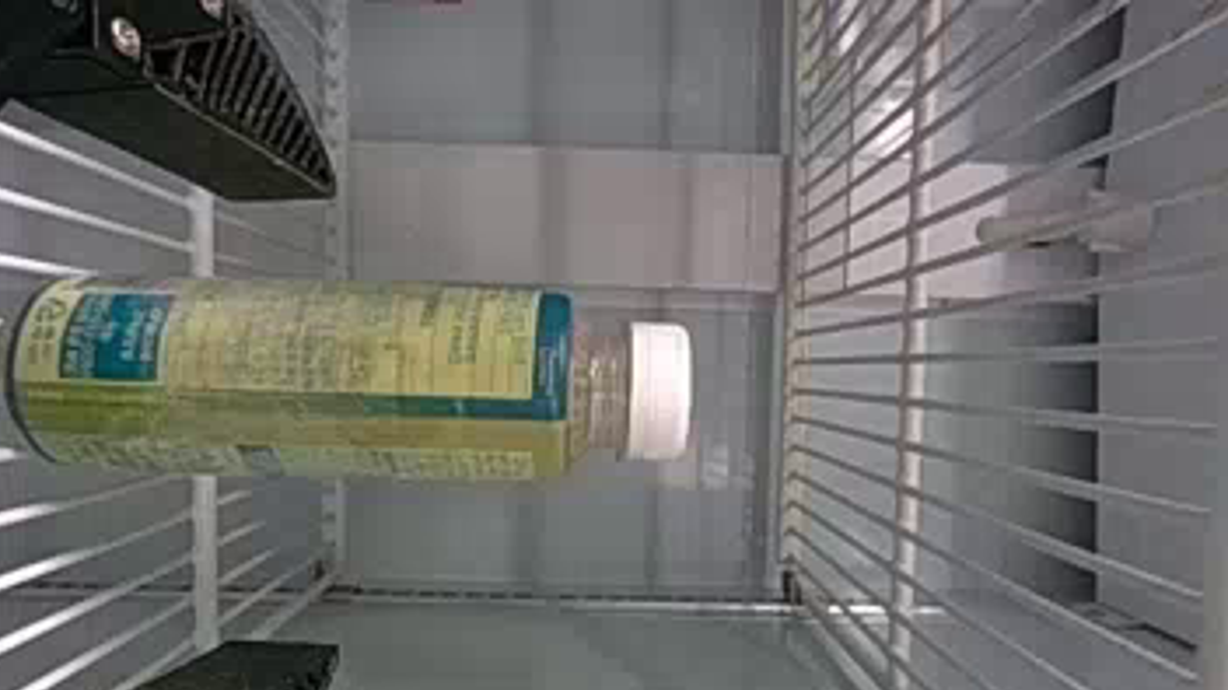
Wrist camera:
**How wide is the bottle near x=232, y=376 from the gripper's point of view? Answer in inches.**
From the image, the width of the bottle near x=232, y=376 is estimated at 2.0 inches.

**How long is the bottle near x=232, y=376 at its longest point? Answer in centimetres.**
The real-world length of the bottle near x=232, y=376 comes to approximately 17.8 centimetres.

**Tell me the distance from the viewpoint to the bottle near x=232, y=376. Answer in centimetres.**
From where the picture was taken, the bottle near x=232, y=376 is about 19.6 centimetres away.

